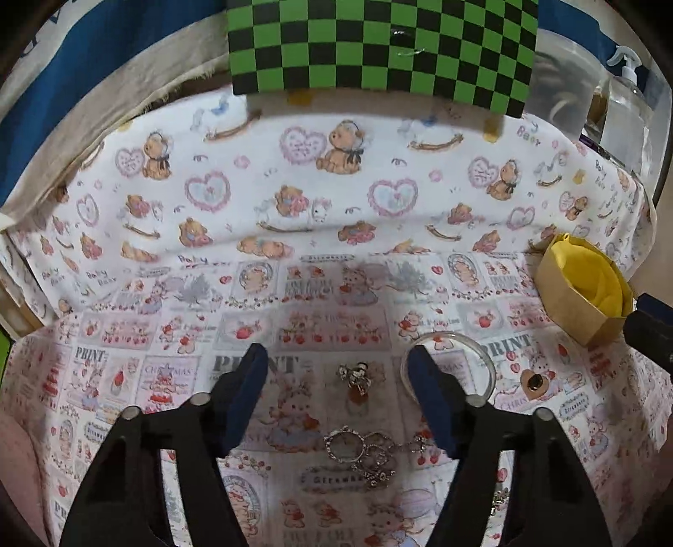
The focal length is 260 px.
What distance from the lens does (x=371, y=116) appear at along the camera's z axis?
0.134 m

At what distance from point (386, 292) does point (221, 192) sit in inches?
5.55

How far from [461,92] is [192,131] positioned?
165 millimetres

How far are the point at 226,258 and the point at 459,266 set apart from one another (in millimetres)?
206

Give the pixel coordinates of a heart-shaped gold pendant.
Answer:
(534,383)

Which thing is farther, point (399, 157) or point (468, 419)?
point (399, 157)

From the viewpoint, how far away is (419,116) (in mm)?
134

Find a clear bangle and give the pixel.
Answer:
(457, 362)

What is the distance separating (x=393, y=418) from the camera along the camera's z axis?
129 millimetres

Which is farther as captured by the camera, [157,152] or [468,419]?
[157,152]

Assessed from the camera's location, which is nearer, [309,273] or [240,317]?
[240,317]

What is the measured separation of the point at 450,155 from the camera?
0.153 m

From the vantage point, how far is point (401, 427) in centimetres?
12.5

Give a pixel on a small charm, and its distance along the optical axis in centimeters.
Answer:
(356,379), 14.4 centimeters

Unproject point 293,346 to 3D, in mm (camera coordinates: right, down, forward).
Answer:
(-26, 41, 157)

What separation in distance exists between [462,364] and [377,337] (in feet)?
0.202

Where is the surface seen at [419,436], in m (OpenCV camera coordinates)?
(0.047, 0.087, 0.121)

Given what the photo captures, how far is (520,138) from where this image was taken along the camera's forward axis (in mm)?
138

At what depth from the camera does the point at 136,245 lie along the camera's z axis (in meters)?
0.186

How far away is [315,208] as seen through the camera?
179 millimetres
